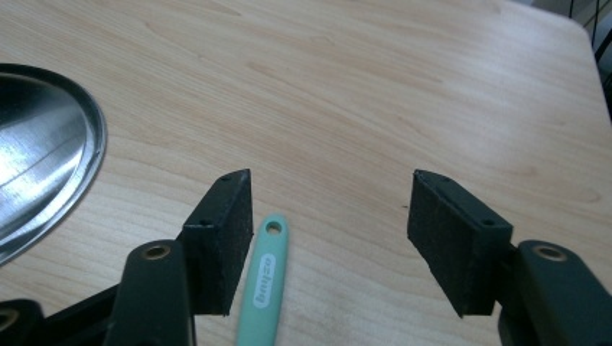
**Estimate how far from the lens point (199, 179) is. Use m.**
approximately 0.175 m

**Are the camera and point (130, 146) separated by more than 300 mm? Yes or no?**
no

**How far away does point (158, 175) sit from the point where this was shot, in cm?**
approximately 17.4 cm

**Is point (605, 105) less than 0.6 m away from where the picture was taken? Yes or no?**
yes

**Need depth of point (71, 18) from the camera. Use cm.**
approximately 23.6 cm

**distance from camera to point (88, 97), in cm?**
approximately 19.3 cm

